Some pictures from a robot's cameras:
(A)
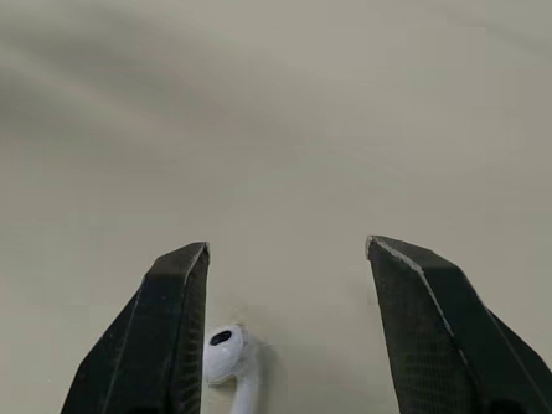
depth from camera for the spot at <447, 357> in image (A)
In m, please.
About 0.066 m.
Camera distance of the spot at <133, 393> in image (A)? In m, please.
It's 0.059 m away.
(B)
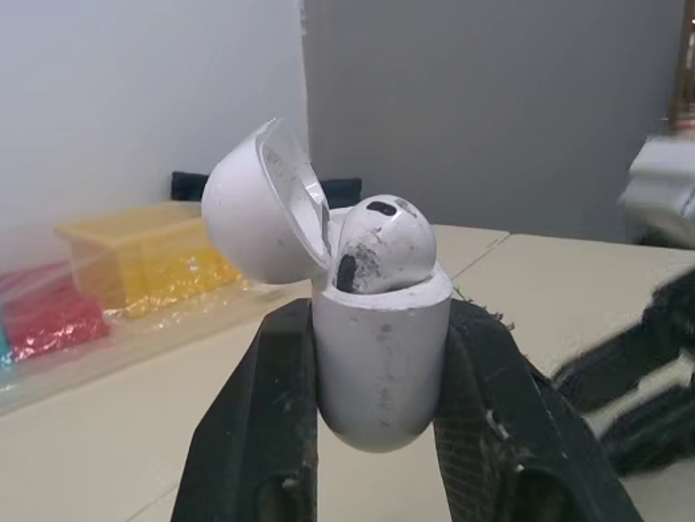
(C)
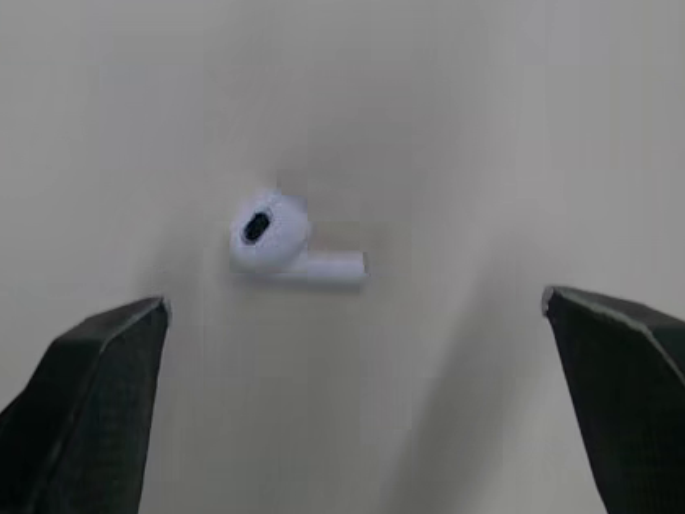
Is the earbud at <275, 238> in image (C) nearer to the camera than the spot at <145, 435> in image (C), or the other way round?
That would be the spot at <145, 435> in image (C).
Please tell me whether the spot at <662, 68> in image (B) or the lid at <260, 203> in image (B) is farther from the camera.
The spot at <662, 68> in image (B).
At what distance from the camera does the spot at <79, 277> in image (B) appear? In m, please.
0.467 m.
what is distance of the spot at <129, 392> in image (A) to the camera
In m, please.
Its depth is about 0.059 m.
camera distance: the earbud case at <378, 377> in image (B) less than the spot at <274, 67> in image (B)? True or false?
true
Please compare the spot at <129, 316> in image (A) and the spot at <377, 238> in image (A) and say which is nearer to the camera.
The nearer one is the spot at <129, 316> in image (A).
